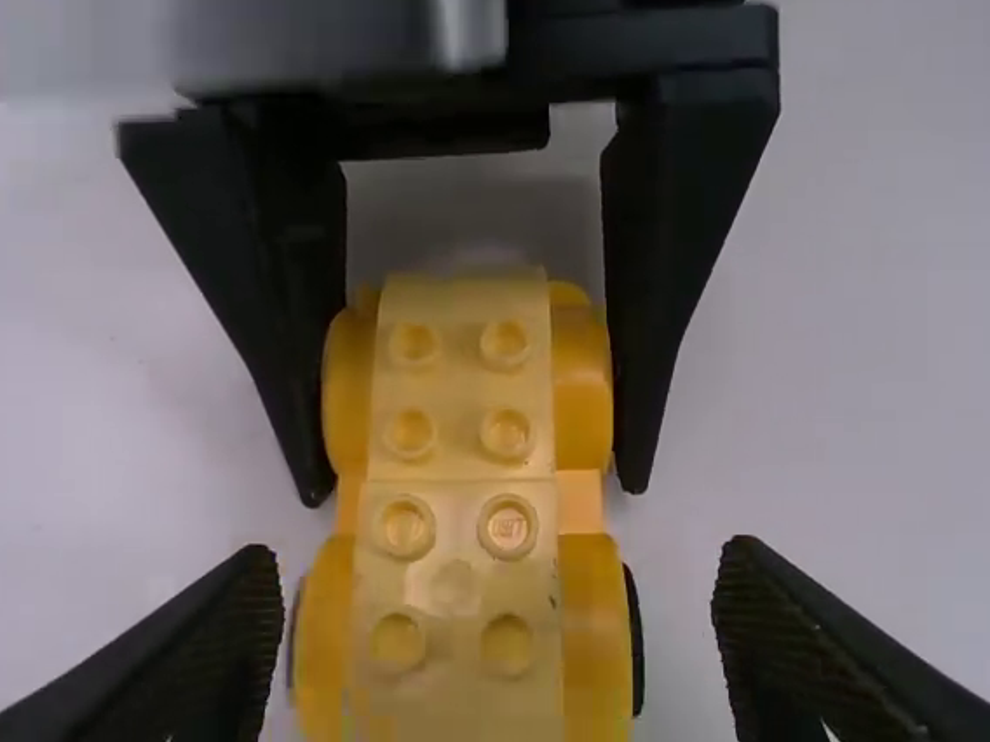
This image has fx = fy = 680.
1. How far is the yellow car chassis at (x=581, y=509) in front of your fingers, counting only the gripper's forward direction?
0.026 metres
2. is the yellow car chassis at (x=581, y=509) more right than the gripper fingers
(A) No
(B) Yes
(B) Yes
